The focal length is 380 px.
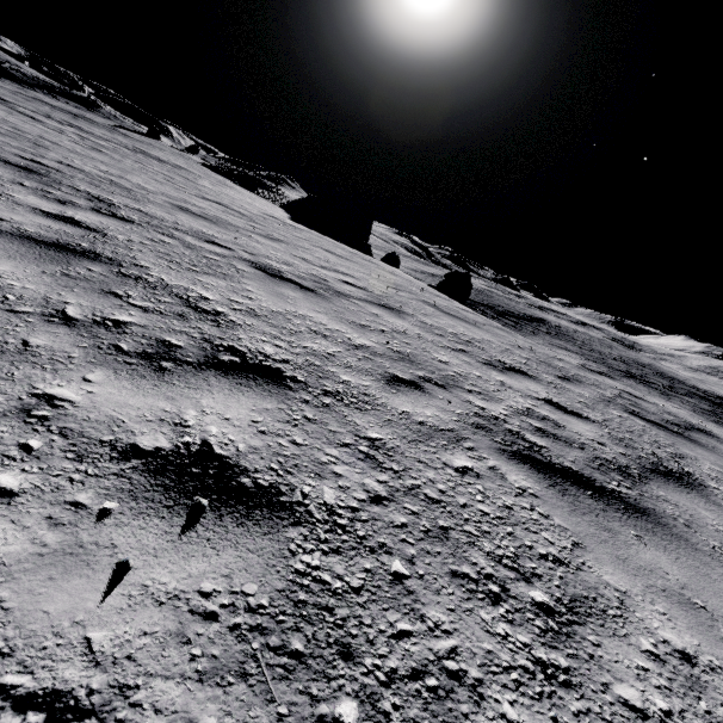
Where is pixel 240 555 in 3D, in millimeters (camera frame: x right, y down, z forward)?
(-392, 630, 1255)

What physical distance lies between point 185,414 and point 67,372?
0.56 m

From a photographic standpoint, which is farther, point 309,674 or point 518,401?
point 518,401

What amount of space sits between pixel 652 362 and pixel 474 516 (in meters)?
80.0

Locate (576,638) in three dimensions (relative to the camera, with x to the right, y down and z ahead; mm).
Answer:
(808, 1038, 1418)

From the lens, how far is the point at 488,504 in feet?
6.65

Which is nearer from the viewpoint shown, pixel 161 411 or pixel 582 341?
pixel 161 411

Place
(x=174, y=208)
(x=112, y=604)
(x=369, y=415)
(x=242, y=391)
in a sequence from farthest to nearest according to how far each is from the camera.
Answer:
(x=174, y=208) > (x=369, y=415) > (x=242, y=391) > (x=112, y=604)

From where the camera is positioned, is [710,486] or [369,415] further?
[710,486]

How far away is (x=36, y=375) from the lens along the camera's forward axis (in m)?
1.70

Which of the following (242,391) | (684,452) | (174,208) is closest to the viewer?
(242,391)

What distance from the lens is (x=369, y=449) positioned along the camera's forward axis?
2104 mm

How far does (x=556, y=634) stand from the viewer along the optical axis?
141 cm

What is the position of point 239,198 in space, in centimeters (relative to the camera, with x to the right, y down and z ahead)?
(-564, -754, 1776)

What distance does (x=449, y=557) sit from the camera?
1.57m

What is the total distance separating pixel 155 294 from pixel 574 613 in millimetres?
3328

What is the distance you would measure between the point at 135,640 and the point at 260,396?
1.34 m

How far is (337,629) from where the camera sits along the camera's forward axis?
45.0 inches

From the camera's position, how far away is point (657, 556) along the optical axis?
2145 mm

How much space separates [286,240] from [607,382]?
25.9 feet

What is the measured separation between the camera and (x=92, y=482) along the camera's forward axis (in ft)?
4.30

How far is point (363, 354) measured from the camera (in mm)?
3531

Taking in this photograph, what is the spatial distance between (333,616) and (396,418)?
149 centimetres
